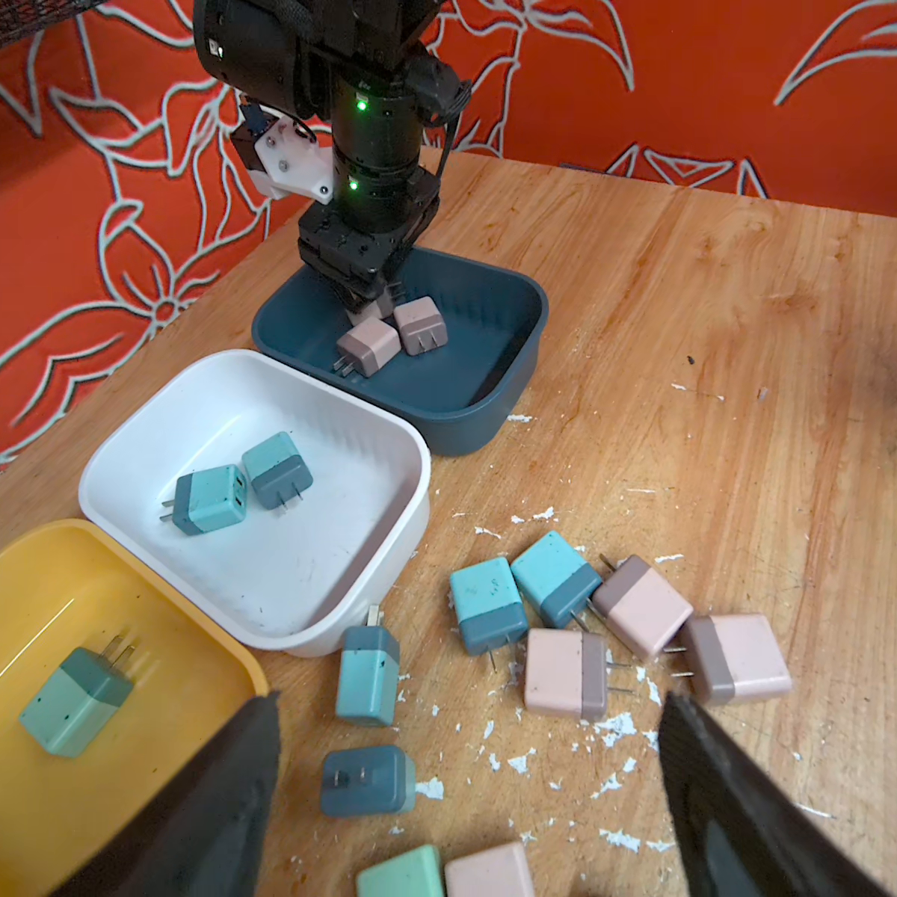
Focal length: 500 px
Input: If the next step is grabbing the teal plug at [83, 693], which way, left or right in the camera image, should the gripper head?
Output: Left.
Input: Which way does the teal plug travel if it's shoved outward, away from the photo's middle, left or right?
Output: Left.
